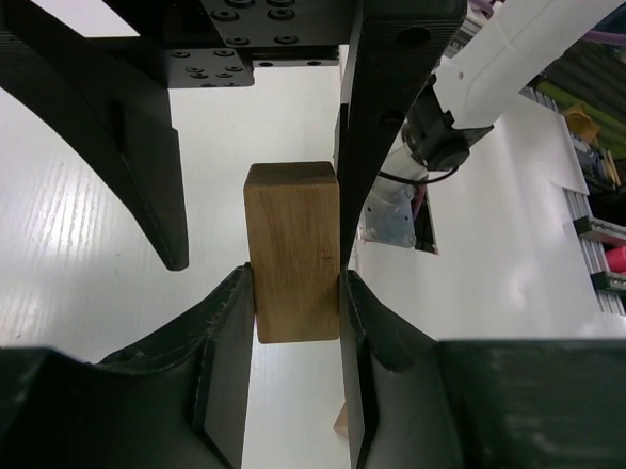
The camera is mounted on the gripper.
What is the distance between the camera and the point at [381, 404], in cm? 6.2cm
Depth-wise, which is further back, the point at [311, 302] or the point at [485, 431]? the point at [311, 302]
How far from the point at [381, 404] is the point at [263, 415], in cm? 34.0cm
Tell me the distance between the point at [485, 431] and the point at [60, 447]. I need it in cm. 4.0cm
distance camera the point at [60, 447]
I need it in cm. 4.2cm
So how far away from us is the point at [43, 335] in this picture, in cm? 31.0cm
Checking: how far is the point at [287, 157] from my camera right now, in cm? 49.0cm
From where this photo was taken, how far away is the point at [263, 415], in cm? 37.0cm
